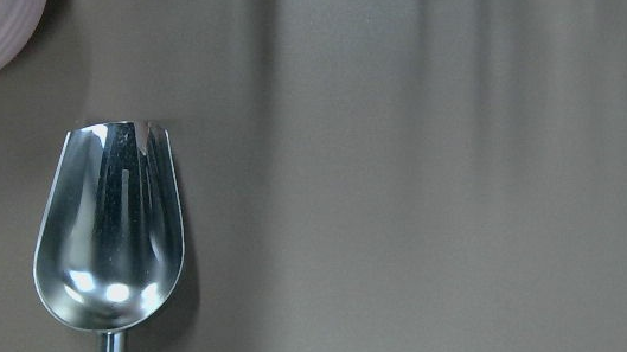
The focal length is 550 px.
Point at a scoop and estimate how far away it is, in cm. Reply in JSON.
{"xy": [109, 251], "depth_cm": 36.4}
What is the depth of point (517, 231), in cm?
39.2
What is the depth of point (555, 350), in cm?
39.0
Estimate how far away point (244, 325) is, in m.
0.392
